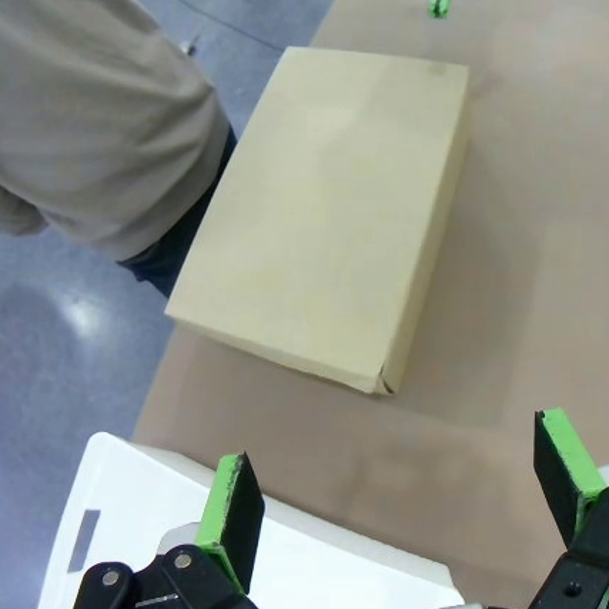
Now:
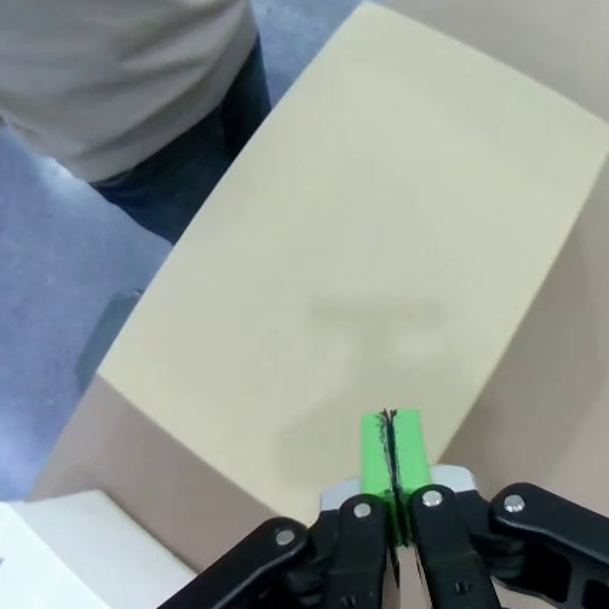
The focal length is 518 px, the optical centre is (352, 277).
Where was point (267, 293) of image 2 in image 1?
[271, 226]
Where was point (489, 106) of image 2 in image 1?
[382, 83]
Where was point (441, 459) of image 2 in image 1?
[434, 340]
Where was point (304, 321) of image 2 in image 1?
[298, 235]
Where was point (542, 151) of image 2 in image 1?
[422, 97]
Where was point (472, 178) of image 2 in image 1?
[382, 125]
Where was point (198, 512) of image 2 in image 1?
[261, 442]
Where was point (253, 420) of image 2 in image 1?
[279, 305]
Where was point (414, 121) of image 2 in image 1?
[337, 106]
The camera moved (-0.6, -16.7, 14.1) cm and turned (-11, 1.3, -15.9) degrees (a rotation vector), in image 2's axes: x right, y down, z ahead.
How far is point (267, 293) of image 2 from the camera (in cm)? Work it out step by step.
Match in image 1: (271, 226)
Lens distortion: small
Without the rotation = (271, 226) rotated by (11, -1.3, 15.9) degrees = (287, 100)
Parallax in y = 100 - 293 = -193 px
Pixels from centre = 100 - 277 = -177 px
Depth = (focal length * move down - pixels from centre * move ahead) / parallax = (518 * (-16.7) - (-177) * 14.1) / (-193) = (-8650.6 - (-2495.7)) / (-193) = -6154.9 / (-193) = 31.9 cm
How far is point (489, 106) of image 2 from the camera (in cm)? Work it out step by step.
Match in image 1: (382, 83)
Lens distortion: too large to triangulate
Depth ≈ 33.4 cm
